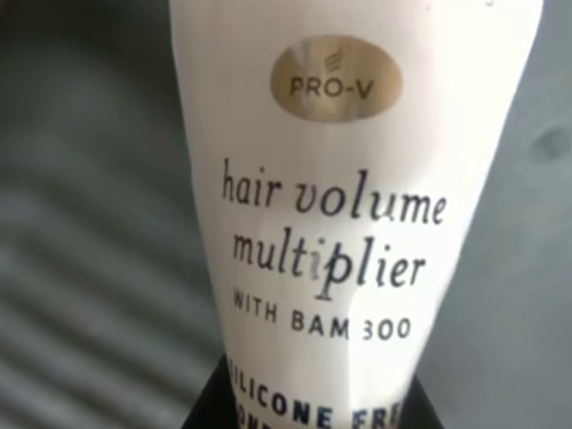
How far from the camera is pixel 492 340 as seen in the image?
13.8 cm

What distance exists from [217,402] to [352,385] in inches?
0.77

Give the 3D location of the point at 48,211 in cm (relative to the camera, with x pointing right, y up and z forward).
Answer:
(-5.6, 0.1, 13.2)

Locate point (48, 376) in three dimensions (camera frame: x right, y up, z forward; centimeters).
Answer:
(-6.1, -4.1, 14.6)

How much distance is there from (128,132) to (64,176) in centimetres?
1.8

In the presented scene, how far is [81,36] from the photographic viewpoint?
118mm

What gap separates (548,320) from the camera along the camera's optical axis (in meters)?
0.135

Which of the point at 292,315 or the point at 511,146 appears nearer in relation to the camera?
the point at 292,315

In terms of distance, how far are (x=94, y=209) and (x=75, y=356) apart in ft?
0.130

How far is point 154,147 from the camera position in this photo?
128 mm

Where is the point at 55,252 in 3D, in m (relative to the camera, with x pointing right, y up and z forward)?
(-0.056, -0.009, 0.136)

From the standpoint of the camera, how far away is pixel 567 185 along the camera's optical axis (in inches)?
4.99

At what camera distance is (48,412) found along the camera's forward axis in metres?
0.149

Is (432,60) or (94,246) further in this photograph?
(94,246)

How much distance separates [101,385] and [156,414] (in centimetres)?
1.6

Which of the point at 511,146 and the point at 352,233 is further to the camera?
the point at 511,146

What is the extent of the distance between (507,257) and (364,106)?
0.097 m

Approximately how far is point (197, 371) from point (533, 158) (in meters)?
0.097

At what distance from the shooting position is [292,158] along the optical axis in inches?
2.05

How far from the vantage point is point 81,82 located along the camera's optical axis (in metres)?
0.121

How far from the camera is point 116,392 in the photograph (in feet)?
0.478
